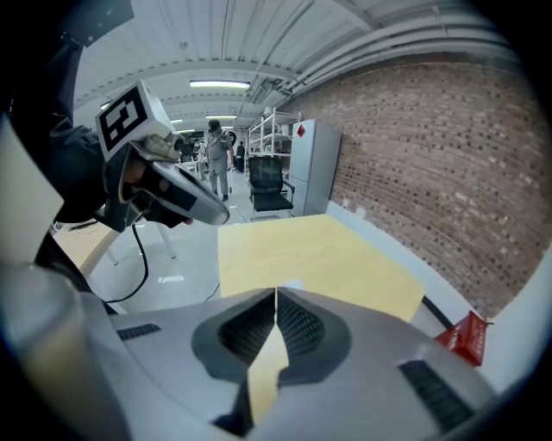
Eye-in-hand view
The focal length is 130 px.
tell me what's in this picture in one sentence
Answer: a wide-angle gripper view shows a pale yellow tabletop ahead, another handheld device with a black and white marker on the left, and people, a chair and a tall cabinet in the background.
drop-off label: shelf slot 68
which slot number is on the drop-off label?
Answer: slot 68
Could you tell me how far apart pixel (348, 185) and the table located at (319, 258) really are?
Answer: 171.3 cm.
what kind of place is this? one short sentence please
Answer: it looks like an indoor workshop or lab space.
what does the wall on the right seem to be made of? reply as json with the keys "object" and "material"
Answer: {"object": "wall", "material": "brick"}
